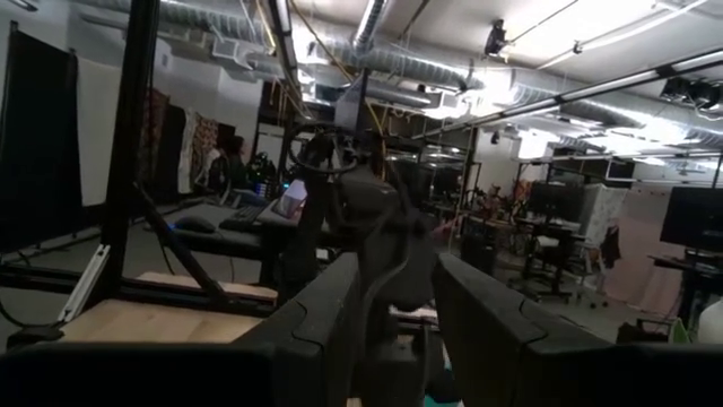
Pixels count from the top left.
[INFO] the surface at x=608, y=218 depth from viewpoint (m): 4.85
[INFO] depth at the surface at x=1, y=68 (m): 2.40
[INFO] measured depth of the surface at x=36, y=52 (m): 2.57
[INFO] more distant of the surface at x=353, y=301 / the surface at x=663, y=310: surface at x=663, y=310
[INFO] depth of the surface at x=80, y=230 (m): 3.27
[INFO] real distance the surface at x=353, y=301 to the surface at x=1, y=68 (m): 3.44
[INFO] the surface at x=547, y=251 observed depth (m): 4.73
